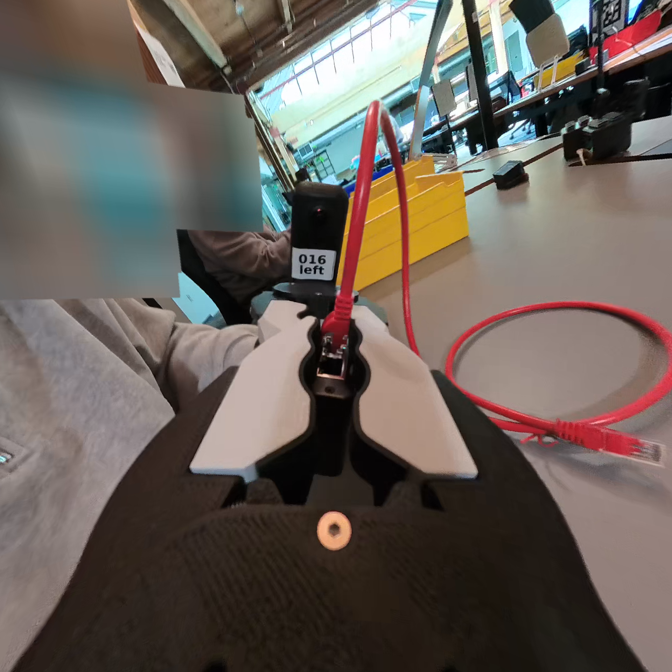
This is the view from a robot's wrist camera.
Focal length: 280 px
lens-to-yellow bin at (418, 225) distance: 46.2 cm
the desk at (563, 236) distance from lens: 35.0 cm
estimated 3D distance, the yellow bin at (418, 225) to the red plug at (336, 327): 40.1 cm
